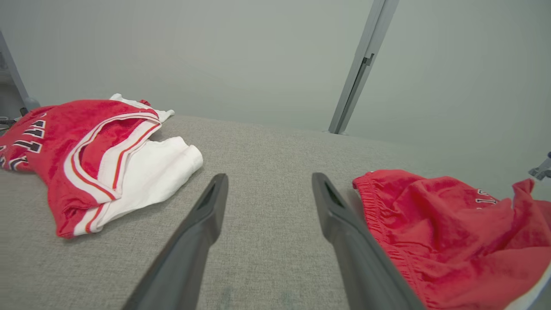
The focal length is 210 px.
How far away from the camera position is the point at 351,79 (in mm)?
641

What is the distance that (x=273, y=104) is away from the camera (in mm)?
665

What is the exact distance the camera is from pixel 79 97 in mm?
598

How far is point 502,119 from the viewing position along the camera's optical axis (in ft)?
2.418

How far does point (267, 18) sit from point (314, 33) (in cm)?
13.1

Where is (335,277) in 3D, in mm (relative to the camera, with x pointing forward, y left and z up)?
(181, -52, -98)

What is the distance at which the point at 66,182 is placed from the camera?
196 mm

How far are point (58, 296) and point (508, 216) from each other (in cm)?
38.9

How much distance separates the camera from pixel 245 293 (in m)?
0.161

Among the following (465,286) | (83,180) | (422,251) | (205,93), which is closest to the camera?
(465,286)

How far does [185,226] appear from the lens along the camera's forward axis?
0.073m

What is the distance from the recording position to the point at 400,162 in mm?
373

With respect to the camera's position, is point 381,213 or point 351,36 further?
point 351,36

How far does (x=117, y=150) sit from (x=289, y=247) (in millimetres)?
220

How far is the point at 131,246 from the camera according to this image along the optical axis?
17.5 centimetres

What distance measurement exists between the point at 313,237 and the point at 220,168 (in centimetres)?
14.0

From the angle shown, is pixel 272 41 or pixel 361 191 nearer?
pixel 361 191

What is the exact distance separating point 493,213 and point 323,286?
181 mm

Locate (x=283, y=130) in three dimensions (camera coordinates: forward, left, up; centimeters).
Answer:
(42.2, -1.7, 6.6)

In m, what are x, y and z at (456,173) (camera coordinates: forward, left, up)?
(0.380, -0.336, -0.018)

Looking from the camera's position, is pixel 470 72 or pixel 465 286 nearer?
pixel 465 286

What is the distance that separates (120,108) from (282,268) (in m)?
0.299

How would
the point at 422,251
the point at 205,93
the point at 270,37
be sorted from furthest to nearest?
1. the point at 205,93
2. the point at 270,37
3. the point at 422,251
